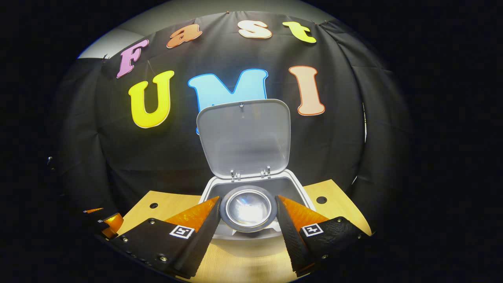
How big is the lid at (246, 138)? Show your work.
Real size ≈ 19.9 cm
Opposite edges: (201, 144), (290, 134)
Size in pixels = √((290 − 201)² + (144 − 134)²) = 90 px
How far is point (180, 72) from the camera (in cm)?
41.4
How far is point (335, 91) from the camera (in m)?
0.49
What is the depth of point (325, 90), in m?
0.49
